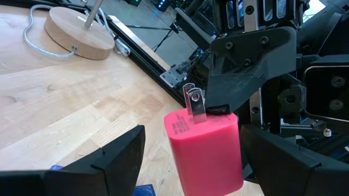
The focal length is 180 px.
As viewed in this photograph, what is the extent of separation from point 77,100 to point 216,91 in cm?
26.0

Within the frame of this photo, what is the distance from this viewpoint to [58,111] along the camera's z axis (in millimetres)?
249

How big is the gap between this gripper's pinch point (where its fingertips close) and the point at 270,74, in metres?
0.063

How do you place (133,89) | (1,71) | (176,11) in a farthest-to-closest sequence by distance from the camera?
1. (176,11)
2. (133,89)
3. (1,71)

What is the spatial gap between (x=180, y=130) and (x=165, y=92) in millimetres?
420

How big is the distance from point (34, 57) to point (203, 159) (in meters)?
0.336

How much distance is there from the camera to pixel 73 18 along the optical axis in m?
0.387

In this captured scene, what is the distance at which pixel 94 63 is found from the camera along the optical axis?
1.243ft

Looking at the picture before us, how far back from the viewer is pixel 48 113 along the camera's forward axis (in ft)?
0.785

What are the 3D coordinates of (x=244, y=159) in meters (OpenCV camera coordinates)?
(0.044, 0.039, 0.113)

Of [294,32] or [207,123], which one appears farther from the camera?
[294,32]

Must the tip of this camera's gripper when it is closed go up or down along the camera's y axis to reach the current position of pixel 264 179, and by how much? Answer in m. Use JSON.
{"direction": "down", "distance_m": 0.019}

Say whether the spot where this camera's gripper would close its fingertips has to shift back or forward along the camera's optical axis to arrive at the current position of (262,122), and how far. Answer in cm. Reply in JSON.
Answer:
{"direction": "forward", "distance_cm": 4.4}

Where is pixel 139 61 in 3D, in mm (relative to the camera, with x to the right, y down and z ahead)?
(-104, -108, 503)

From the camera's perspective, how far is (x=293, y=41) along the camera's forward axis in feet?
0.366

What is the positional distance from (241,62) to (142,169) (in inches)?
8.74

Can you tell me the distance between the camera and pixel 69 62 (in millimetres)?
331

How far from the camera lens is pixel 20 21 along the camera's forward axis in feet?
1.063

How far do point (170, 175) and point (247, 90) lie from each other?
24.8 centimetres

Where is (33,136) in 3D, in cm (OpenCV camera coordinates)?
(-16.9, 4.3, 20.8)

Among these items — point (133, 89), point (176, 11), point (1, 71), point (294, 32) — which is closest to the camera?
point (294, 32)

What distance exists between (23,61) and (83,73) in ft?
0.292

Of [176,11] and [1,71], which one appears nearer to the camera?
[1,71]

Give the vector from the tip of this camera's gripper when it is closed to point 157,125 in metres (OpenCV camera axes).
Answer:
(-0.049, 0.035, 0.263)

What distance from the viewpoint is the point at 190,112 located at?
9.4 centimetres

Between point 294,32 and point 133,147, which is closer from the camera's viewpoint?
point 133,147

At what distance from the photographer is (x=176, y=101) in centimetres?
50.5
